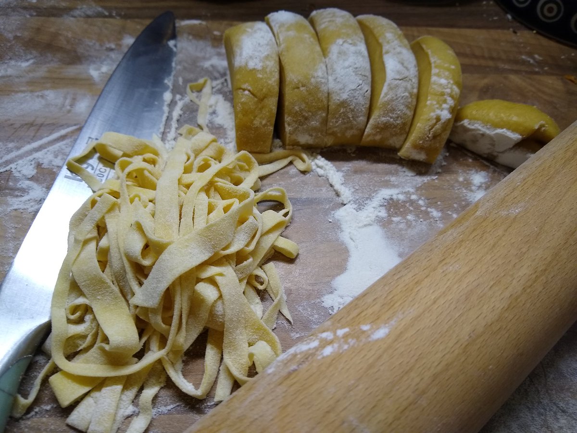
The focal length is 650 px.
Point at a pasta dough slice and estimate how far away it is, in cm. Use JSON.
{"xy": [300, 81], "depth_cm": 33.1}
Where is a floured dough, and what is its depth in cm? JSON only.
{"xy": [344, 74], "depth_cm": 33.5}
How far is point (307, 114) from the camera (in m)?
0.336
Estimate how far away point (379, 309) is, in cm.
25.8
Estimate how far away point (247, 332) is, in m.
0.286
